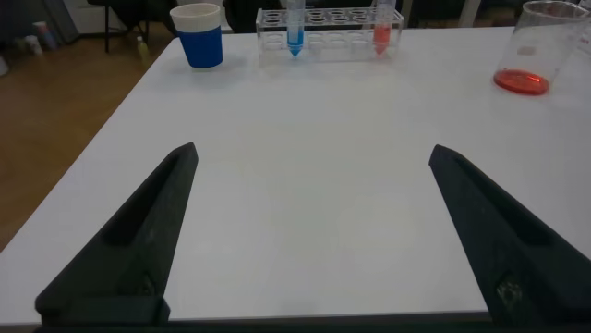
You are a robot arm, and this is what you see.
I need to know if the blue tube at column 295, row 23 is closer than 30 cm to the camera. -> No
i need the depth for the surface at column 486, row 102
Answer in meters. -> It's roughly 0.416 m from the lens.
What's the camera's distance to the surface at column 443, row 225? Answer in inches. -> 10.5 in, roughly.
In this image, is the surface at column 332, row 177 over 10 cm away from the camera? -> Yes
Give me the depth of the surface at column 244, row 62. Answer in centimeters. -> It's 53.1 cm away.
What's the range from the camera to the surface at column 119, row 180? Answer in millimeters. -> 320 mm.
